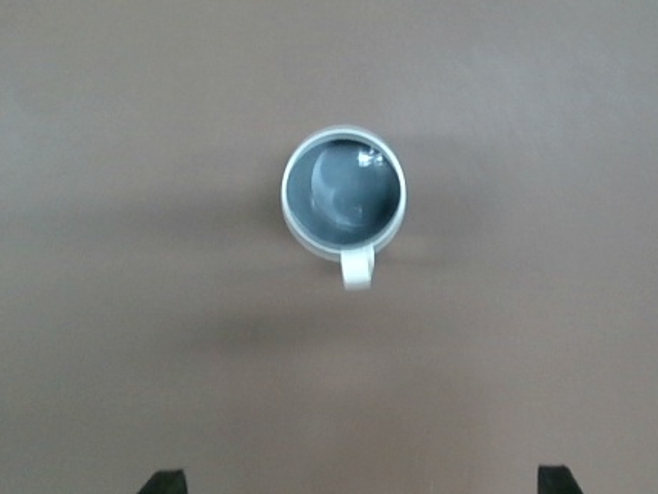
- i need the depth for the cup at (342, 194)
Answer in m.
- About 0.475 meters
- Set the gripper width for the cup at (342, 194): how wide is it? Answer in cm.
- About 9.5 centimeters
